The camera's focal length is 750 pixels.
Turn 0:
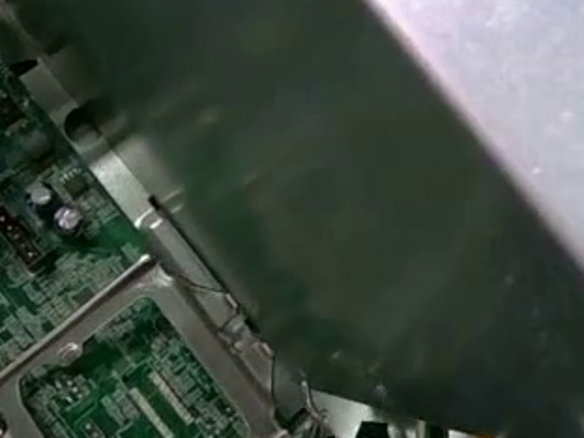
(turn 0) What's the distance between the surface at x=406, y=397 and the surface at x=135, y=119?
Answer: 0.07 meters
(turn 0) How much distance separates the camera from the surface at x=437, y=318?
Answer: 0.08 meters
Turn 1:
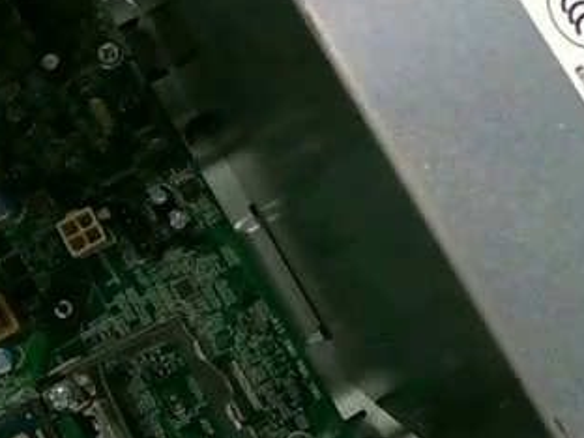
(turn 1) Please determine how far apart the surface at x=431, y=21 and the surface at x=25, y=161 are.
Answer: 0.16 meters
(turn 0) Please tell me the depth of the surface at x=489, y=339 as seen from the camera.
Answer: 0.07 meters
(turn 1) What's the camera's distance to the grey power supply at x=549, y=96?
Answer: 0.07 meters
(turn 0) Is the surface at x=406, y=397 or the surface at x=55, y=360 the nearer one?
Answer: The surface at x=406, y=397
